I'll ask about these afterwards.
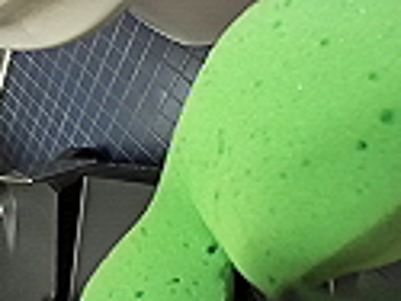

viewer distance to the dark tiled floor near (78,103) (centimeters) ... 81
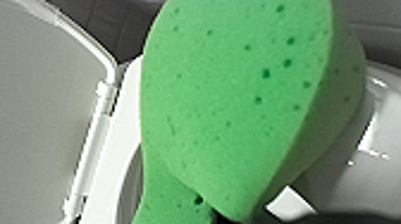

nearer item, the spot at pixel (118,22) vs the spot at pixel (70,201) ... spot at pixel (70,201)
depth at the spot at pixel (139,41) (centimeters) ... 55
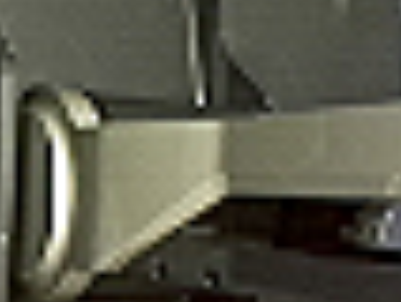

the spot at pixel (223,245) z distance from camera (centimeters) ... 30
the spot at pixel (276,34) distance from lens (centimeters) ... 60
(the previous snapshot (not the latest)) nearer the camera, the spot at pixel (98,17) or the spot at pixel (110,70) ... spot at pixel (110,70)
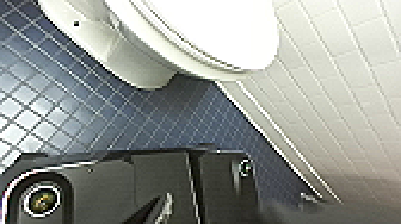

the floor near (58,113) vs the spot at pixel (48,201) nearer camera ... spot at pixel (48,201)
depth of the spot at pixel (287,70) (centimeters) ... 86
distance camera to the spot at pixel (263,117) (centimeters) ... 116
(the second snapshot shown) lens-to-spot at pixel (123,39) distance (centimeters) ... 53
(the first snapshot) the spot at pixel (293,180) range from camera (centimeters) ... 7
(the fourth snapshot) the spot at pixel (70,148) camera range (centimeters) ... 67
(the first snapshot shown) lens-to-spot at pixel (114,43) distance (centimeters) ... 71
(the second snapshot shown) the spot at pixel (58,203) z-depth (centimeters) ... 32
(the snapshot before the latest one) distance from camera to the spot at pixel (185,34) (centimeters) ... 58
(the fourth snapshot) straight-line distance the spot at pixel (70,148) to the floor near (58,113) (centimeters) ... 12
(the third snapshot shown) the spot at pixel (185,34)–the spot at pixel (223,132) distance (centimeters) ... 30
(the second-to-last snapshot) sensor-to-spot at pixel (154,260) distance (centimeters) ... 32
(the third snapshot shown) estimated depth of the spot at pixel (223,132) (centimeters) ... 29
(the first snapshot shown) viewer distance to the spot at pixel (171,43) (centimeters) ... 62
